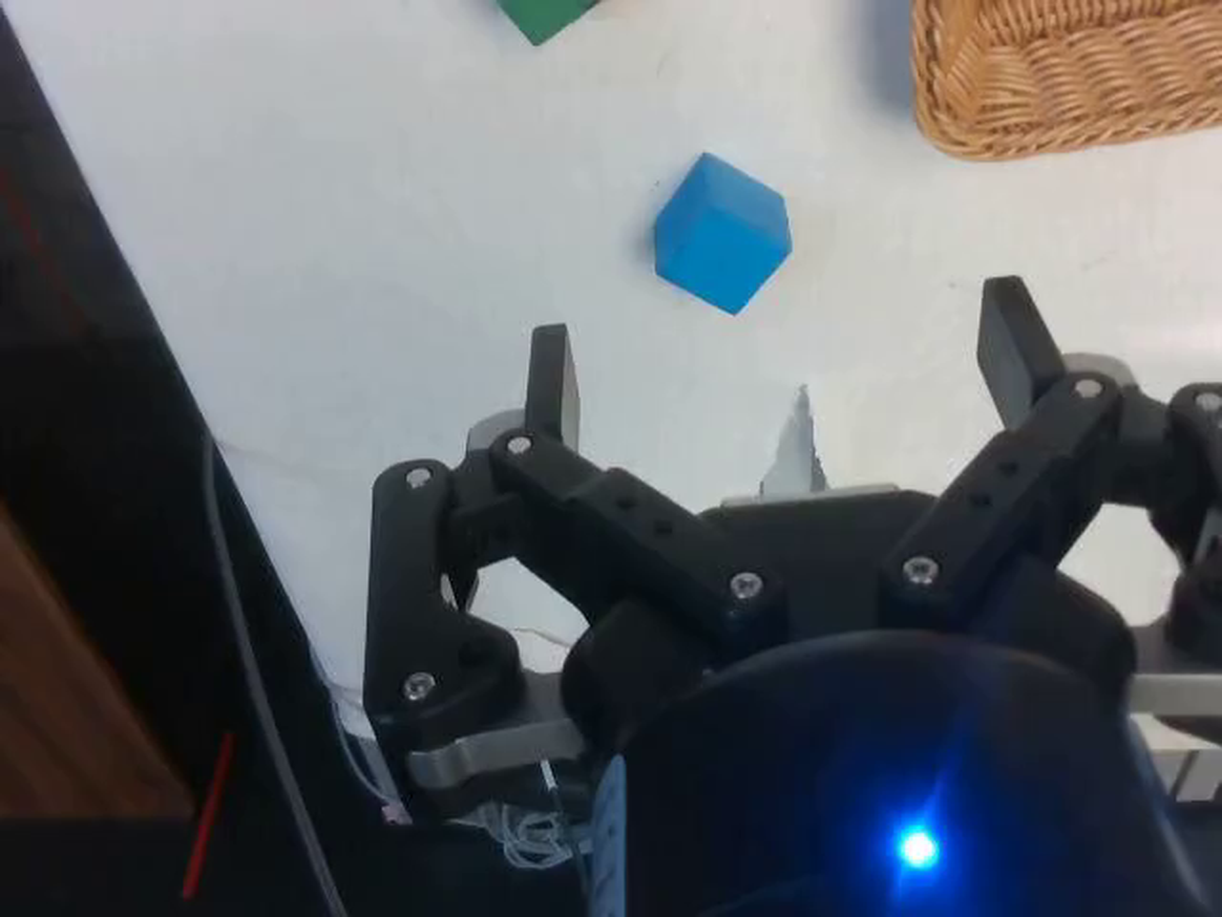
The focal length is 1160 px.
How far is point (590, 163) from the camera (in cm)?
59.1
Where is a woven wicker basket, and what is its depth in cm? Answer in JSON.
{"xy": [1054, 81], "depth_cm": 52.0}
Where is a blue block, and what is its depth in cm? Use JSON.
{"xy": [720, 230], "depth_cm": 55.4}
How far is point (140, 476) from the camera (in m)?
1.437
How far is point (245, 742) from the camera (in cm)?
120.4
